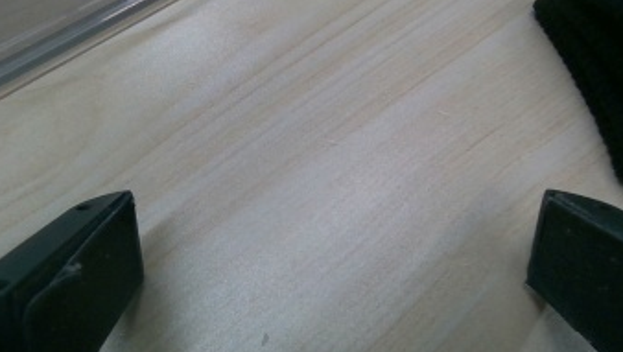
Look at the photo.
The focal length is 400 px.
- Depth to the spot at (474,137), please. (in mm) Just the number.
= 117
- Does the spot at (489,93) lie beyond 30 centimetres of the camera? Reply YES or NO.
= NO
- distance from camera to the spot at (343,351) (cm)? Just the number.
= 9
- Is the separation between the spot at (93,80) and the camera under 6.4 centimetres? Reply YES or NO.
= NO
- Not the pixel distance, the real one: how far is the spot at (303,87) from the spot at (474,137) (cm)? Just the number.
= 5
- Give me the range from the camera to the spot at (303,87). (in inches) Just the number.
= 5
